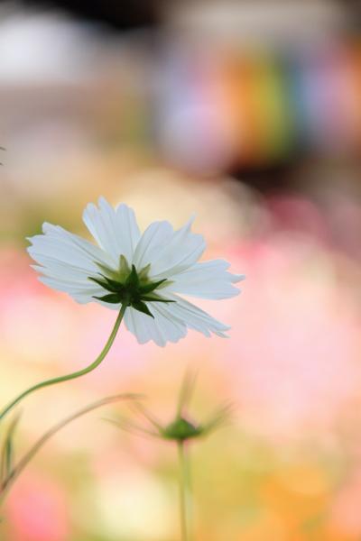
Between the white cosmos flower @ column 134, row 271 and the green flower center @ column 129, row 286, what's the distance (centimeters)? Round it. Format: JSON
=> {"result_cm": 1}
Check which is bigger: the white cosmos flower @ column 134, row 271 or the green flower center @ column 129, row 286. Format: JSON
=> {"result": "white cosmos flower"}
